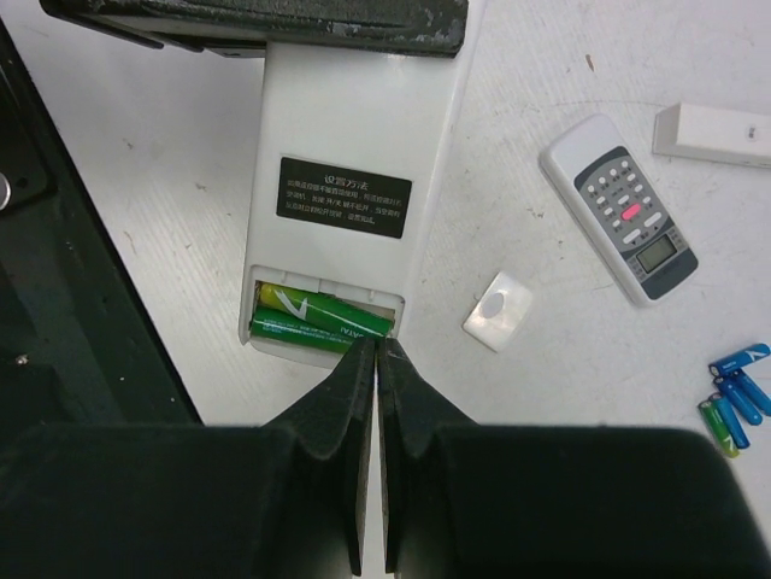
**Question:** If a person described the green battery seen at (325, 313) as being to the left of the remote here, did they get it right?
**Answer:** yes

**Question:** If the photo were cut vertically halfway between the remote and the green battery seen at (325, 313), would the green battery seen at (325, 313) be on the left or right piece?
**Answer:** left

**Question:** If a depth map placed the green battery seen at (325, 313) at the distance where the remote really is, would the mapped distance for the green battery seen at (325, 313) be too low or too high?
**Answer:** too high

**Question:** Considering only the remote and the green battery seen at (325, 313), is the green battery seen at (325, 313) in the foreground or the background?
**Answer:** the foreground

